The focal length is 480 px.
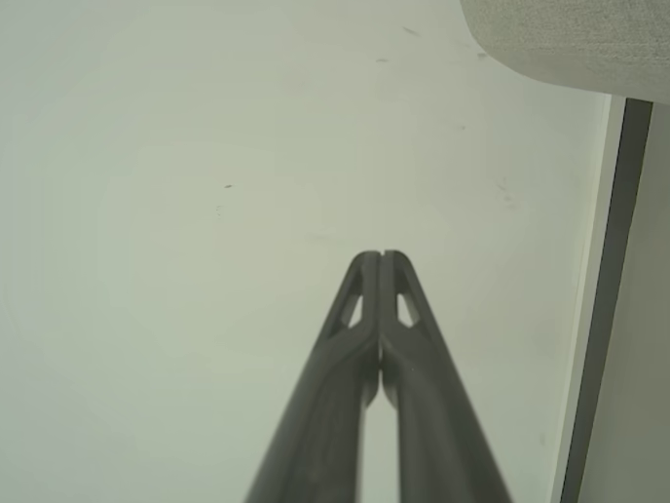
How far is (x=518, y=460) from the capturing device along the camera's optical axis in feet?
3.099

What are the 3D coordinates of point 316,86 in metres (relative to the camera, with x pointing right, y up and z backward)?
(-0.024, 0.210, -0.617)

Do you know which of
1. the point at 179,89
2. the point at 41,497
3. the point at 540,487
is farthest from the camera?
the point at 540,487

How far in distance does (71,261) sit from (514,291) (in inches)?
25.85

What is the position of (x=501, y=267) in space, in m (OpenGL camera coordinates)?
(0.268, -0.026, -0.749)

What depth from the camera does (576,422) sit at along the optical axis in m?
0.898

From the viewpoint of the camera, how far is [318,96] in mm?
622

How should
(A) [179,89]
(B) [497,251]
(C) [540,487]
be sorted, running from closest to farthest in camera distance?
1. (A) [179,89]
2. (B) [497,251]
3. (C) [540,487]

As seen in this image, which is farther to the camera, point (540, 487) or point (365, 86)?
point (540, 487)

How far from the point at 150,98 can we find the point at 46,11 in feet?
0.438

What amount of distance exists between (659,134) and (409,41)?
1.298 ft

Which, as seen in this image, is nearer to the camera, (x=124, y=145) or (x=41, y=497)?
(x=124, y=145)

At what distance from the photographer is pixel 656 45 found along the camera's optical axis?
18.9 cm

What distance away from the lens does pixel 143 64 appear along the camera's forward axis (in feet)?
1.934

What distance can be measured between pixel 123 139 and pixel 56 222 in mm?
143

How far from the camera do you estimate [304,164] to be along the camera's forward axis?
657 mm

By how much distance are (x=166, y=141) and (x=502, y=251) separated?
507 millimetres

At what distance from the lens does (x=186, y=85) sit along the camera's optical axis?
23.74 inches

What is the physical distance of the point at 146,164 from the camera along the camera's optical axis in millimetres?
636

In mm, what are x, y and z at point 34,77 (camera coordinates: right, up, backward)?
(-341, 199, -584)

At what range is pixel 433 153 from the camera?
66.4cm

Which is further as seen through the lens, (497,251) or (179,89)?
(497,251)

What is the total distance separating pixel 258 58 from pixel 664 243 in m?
0.632
